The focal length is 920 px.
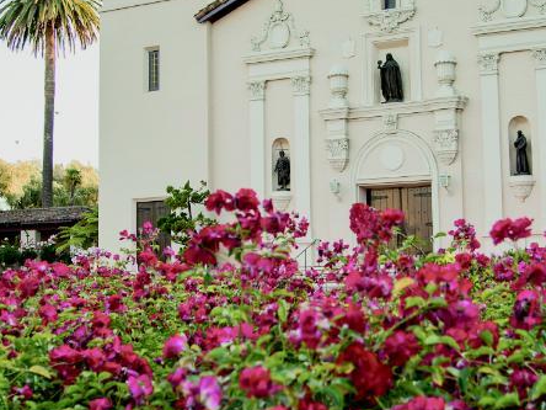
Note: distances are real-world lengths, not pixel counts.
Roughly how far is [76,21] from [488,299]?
1546 inches

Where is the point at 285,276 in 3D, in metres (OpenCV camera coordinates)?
(0.07, 0.38, 5.02)

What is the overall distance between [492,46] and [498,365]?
55.8 ft

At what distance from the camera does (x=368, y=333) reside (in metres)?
3.64

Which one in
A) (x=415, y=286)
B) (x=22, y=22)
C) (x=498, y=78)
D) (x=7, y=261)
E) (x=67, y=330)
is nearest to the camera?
(x=415, y=286)

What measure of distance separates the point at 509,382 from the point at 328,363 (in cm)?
72

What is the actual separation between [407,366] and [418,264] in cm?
249

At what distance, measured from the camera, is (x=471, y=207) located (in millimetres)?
19672

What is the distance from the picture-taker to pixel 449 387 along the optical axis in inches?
147

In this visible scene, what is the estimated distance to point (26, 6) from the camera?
41102 millimetres

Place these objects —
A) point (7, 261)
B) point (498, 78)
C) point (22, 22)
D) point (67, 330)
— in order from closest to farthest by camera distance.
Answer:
point (67, 330) < point (498, 78) < point (7, 261) < point (22, 22)

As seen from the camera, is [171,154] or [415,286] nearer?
[415,286]

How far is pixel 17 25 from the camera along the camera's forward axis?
41.4 m

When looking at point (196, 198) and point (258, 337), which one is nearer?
point (258, 337)

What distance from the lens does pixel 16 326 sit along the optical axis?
5071mm

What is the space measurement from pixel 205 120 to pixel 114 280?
15.4m

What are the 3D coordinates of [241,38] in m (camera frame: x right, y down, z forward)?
(-0.77, -4.10, 22.53)

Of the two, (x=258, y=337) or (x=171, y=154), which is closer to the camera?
(x=258, y=337)

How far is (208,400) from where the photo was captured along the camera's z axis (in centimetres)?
310

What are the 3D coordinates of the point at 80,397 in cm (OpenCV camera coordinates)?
(-92, 91, 457)

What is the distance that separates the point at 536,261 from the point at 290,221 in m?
1.52

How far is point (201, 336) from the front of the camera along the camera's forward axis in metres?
4.77

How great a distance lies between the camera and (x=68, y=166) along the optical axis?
66352mm
